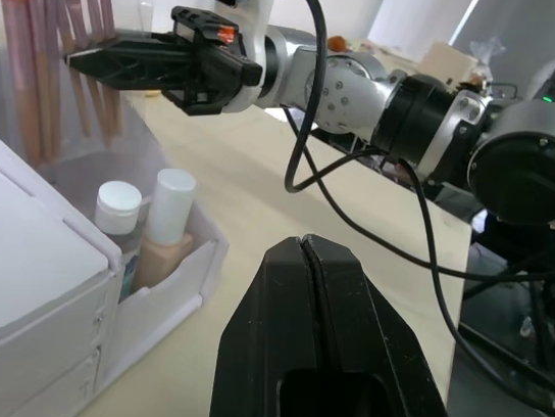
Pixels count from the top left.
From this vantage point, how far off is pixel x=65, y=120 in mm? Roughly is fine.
229
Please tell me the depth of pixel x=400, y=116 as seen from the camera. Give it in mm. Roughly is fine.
292
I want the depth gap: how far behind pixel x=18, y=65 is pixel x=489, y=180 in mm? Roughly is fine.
77
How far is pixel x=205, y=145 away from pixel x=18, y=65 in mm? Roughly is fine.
350
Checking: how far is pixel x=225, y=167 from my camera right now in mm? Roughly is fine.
517
